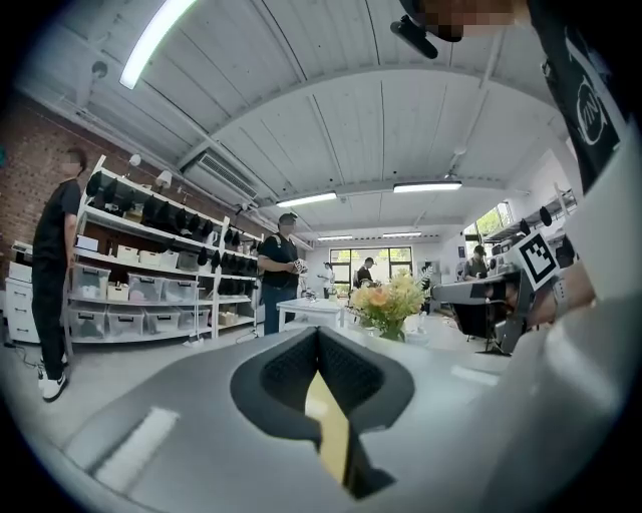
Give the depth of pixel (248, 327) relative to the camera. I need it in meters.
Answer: 2.75 m
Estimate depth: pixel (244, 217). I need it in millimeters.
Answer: 3493 mm
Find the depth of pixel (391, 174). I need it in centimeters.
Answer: 239 cm
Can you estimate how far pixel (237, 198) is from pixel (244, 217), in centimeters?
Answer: 74 cm
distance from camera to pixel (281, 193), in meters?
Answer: 3.25 m
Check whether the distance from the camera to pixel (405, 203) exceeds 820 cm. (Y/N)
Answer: N
